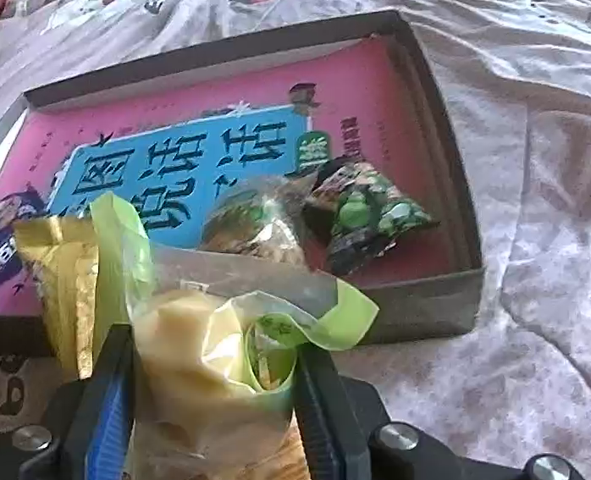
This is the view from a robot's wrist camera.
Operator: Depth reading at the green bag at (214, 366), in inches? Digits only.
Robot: 3.6
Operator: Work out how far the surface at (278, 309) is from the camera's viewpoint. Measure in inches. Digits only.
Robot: 4.1
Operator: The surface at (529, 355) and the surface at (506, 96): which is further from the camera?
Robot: surface at (506, 96)
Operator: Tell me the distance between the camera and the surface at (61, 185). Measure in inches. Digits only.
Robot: 12.3
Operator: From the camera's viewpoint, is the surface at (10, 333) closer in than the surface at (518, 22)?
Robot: Yes
